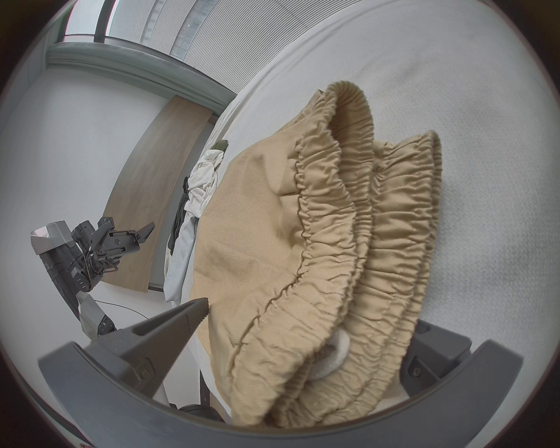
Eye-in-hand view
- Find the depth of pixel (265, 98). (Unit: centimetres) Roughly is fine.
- approximately 31cm
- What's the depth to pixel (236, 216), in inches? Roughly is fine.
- approximately 6in
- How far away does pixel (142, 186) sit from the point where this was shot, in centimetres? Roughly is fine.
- approximately 74cm
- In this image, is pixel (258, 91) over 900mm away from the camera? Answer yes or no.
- no
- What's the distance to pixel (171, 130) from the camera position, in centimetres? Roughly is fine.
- approximately 87cm
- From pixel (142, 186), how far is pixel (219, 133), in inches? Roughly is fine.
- approximately 26in
